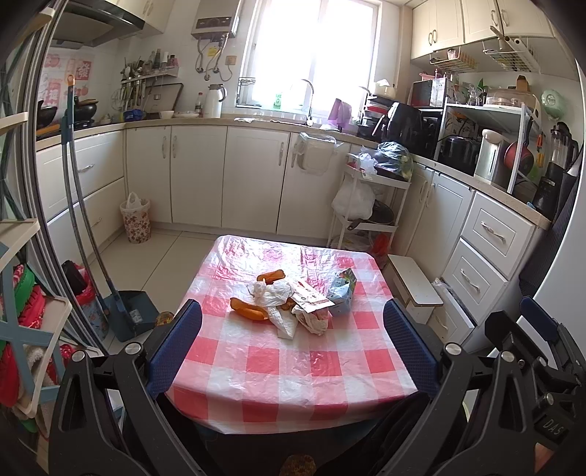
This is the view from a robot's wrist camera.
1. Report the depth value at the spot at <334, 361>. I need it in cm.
36.2 centimeters
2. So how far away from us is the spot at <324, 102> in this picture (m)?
1.632 meters
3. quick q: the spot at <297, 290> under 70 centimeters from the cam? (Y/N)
Y
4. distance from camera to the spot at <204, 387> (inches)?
10.6 inches
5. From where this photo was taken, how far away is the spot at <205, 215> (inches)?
56.6 inches
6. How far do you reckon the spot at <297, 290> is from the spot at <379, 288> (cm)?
25.1 centimeters
